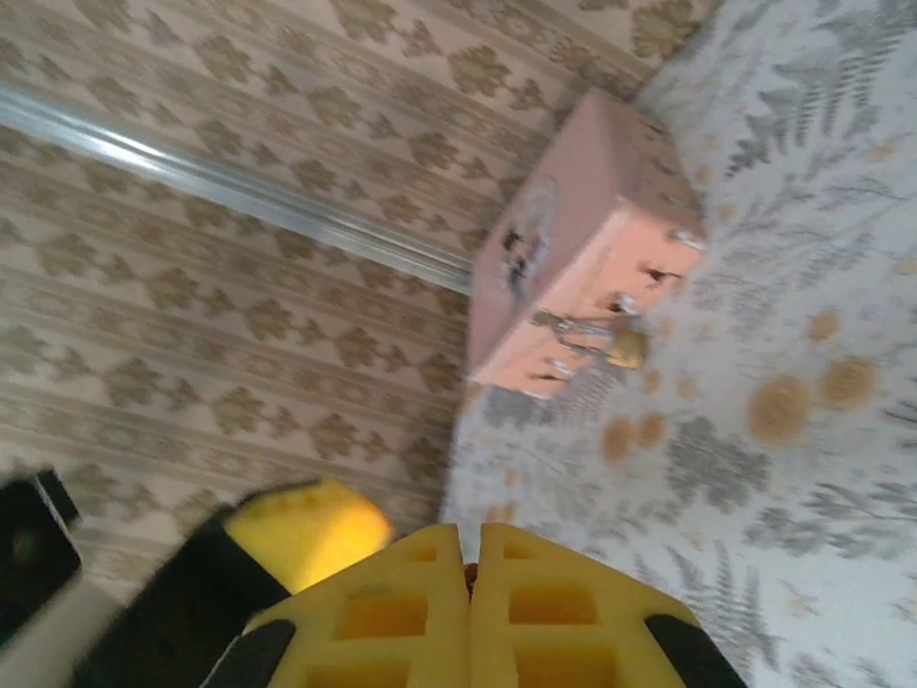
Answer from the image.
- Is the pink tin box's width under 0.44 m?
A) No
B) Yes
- B) Yes
